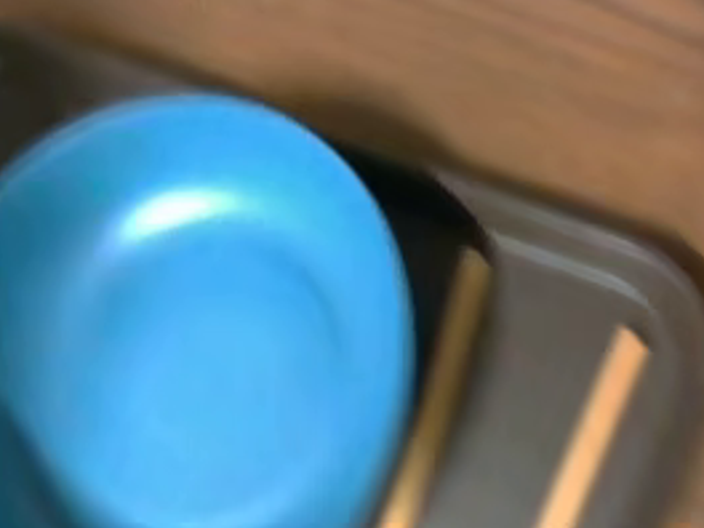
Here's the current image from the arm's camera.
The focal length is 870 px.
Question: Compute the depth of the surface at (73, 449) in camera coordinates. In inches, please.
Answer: 14.9in.

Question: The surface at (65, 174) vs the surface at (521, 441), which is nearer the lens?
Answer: The surface at (521, 441).

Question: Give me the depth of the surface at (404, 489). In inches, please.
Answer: 12.4in.

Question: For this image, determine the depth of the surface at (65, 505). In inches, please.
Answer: 14.5in.

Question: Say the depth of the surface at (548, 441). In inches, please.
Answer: 11.8in.

